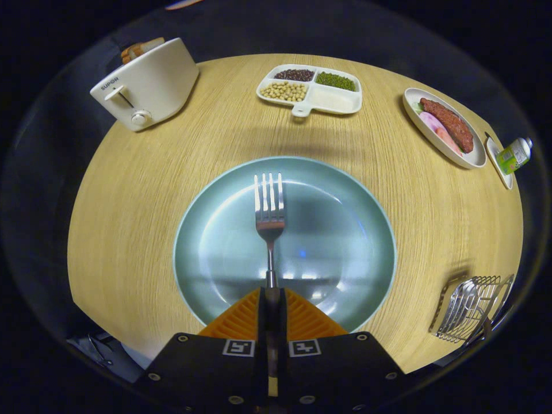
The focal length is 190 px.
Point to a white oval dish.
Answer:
(444, 126)

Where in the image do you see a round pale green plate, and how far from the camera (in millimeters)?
(349, 259), 165 millimeters

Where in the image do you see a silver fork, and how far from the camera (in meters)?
(269, 210), 0.179 meters

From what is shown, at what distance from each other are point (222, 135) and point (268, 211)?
144mm

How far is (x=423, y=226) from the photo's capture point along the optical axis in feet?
0.569

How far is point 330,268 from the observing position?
0.165 m

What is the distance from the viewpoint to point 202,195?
0.557ft

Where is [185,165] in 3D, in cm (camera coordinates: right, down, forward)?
(-11.9, -6.4, 22.3)

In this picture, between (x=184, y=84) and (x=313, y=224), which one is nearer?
(x=313, y=224)

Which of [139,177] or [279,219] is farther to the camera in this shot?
[139,177]

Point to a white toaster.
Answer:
(148, 83)

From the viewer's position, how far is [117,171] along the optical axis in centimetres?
23.7

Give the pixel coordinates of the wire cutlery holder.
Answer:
(476, 307)

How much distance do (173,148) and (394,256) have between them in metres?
0.312

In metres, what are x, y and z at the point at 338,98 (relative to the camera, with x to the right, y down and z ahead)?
(0.094, -0.188, 0.228)

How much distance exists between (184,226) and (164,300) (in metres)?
0.121

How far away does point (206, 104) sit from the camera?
0.860ft

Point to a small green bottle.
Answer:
(513, 155)

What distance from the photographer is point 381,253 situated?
15.4cm

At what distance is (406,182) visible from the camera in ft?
0.629

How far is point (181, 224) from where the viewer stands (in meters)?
0.161

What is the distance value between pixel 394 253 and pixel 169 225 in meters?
0.243

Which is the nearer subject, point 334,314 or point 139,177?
point 334,314
